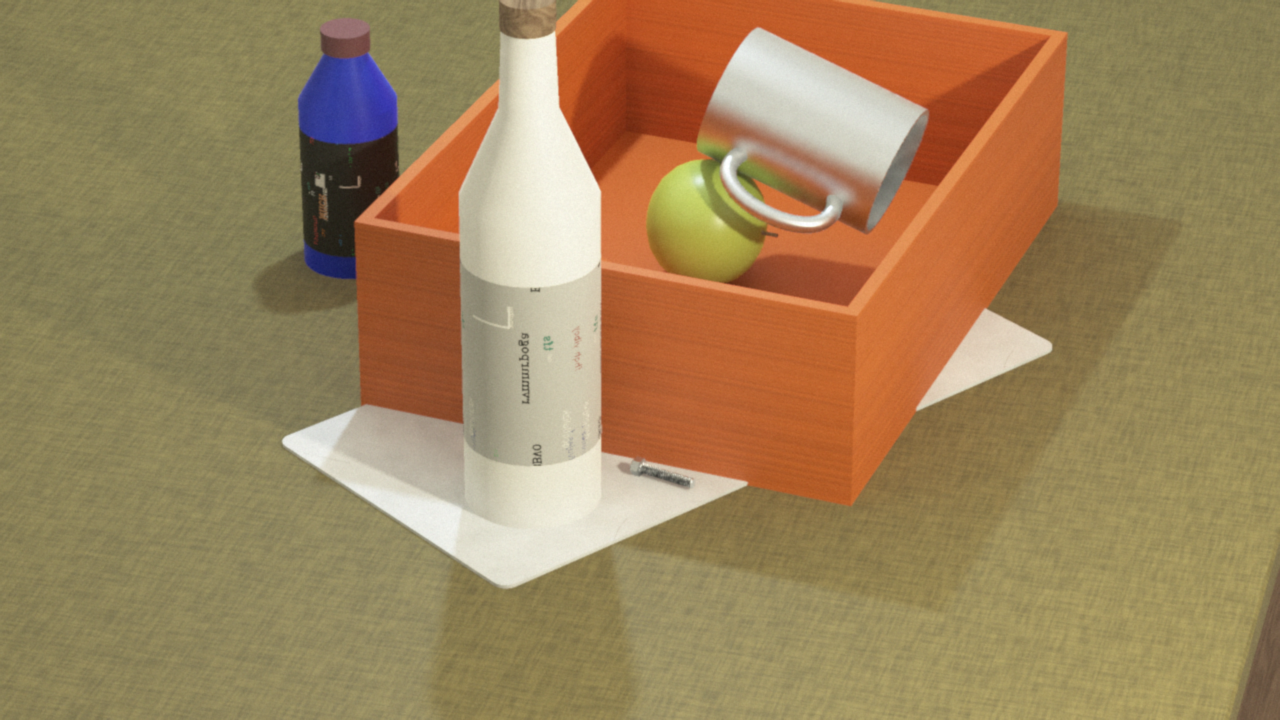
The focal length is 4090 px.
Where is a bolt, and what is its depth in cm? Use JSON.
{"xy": [660, 473], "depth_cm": 228.7}
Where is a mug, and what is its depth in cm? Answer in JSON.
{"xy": [809, 136], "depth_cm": 241.5}
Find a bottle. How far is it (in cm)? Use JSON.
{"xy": [530, 296], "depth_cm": 217.6}
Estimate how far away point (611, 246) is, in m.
2.54
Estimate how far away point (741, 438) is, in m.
2.28
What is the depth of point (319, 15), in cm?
285.1
